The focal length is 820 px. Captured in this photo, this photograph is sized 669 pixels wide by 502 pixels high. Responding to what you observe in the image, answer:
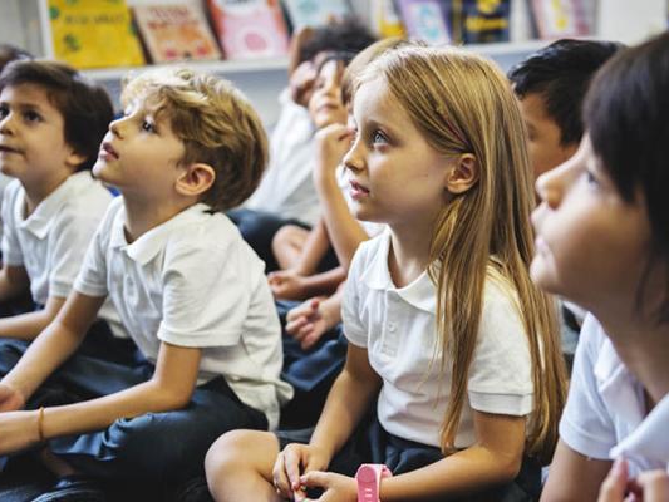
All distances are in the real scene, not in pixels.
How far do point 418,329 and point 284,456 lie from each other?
9.2 inches

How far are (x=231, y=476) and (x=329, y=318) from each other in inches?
18.5

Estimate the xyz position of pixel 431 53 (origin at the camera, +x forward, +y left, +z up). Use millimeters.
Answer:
(1009, -118, 241)

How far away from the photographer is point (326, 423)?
112cm

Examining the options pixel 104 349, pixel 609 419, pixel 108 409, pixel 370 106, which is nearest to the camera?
pixel 609 419

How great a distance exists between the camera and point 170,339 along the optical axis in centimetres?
118

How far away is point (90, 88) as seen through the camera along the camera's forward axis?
5.18 ft

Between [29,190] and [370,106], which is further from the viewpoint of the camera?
[29,190]

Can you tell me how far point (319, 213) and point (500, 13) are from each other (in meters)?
1.32

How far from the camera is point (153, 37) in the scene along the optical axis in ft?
8.20

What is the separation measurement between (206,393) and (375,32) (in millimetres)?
1792

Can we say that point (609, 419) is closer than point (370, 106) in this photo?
Yes

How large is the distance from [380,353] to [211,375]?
348 millimetres

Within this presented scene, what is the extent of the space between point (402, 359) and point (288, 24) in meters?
1.94

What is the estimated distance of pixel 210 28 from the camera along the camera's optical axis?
2.63 metres

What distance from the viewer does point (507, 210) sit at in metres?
1.01

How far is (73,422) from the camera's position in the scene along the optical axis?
1175mm

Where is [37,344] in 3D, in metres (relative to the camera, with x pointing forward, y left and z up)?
(1.34, 0.49, -0.15)

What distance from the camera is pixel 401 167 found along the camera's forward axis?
986mm

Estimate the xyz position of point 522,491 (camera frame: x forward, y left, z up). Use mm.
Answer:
(1020, -232, -296)

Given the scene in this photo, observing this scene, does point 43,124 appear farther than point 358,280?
Yes

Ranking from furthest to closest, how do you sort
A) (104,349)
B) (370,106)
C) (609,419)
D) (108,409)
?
(104,349), (108,409), (370,106), (609,419)

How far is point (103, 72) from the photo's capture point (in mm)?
2387
